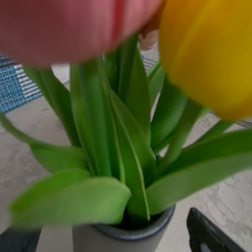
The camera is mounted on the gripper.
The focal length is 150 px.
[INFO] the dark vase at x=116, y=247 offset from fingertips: Right: 0.002 m; down: 0.002 m; back: 0.015 m.
